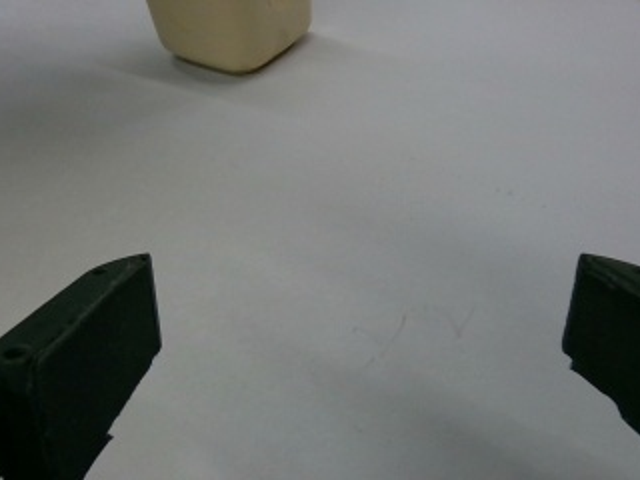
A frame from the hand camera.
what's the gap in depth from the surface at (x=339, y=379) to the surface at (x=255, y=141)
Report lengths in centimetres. 8.6
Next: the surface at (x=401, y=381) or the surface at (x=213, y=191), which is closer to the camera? surface at (x=401, y=381)
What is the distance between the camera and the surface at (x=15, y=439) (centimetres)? 5.8
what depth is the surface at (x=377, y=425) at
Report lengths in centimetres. 12.8
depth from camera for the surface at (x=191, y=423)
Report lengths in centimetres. 13.1
